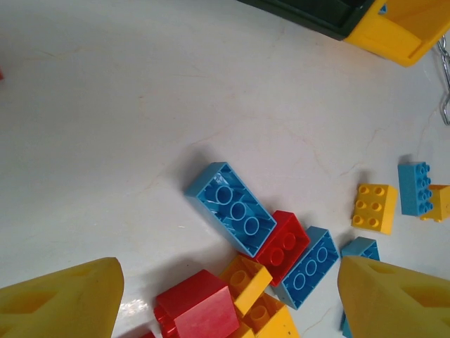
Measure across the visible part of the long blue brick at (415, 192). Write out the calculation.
Physical span: about 6.5 cm
Endpoints: (413, 162), (417, 215)
Span in the image = sqrt((417 - 413)^2 + (215 - 162)^2) = 53 px
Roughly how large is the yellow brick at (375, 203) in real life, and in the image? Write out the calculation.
Physical span: about 4.6 cm
Endpoints: (370, 229), (379, 184)
Span in the image = sqrt((379 - 370)^2 + (229 - 184)^2) = 46 px
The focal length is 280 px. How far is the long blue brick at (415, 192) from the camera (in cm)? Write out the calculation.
Depth = focal length * physical span / span in the image = 280 * 6.5 / 53 = 34.3 cm
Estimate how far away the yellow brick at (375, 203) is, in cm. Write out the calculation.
Depth = focal length * physical span / span in the image = 280 * 4.6 / 46 = 28.0 cm
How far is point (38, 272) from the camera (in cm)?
14.6
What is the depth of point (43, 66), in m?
0.148
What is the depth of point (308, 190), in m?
0.256
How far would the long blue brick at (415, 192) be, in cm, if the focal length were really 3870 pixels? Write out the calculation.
Depth = focal length * physical span / span in the image = 3870 * 6.5 / 53 = 474.6 cm
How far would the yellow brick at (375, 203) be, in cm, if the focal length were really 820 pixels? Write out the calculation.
Depth = focal length * physical span / span in the image = 820 * 4.6 / 46 = 82.0 cm
